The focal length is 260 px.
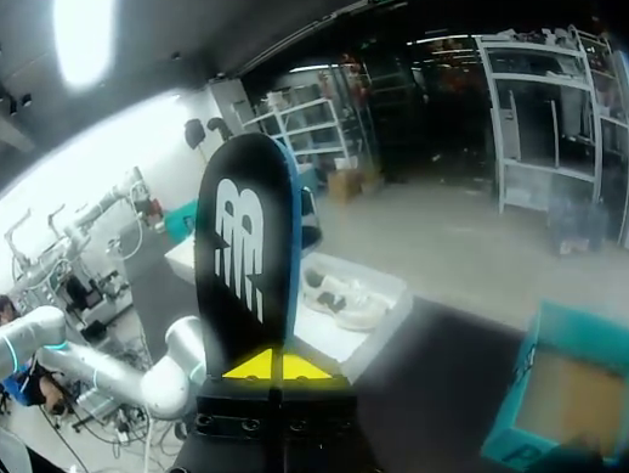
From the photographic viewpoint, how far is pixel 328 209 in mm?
3377

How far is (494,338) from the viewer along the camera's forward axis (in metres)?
0.48

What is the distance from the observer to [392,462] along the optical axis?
12.56 inches

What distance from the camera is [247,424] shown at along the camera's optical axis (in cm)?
6.3

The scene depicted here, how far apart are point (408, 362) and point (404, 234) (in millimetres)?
2036

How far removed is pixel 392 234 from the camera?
2.48 meters

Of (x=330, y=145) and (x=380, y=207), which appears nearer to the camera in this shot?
(x=380, y=207)

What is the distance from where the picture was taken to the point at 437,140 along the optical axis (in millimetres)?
3670

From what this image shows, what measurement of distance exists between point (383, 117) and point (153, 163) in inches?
161.38

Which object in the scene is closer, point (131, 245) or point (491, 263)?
point (491, 263)

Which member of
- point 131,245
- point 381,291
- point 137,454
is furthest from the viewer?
point 131,245

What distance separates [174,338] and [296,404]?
1.562ft

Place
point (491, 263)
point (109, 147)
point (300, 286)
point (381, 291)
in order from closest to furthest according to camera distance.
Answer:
1. point (381, 291)
2. point (300, 286)
3. point (491, 263)
4. point (109, 147)

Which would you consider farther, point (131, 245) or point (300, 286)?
point (131, 245)

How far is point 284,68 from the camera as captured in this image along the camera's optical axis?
439.0cm

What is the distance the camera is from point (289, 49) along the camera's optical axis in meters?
3.62

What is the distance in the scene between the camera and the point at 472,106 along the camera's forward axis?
9.042 ft

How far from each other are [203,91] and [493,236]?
503.0 cm

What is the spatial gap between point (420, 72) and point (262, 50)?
2598 millimetres

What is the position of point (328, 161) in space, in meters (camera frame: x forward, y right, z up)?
(3.975, 0.240, 1.199)

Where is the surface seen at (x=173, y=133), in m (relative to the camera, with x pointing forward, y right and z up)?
(3.724, -2.389, 1.864)

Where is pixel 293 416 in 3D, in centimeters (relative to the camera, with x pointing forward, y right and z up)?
(6.9, -0.5, -5.8)

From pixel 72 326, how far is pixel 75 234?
0.94 metres
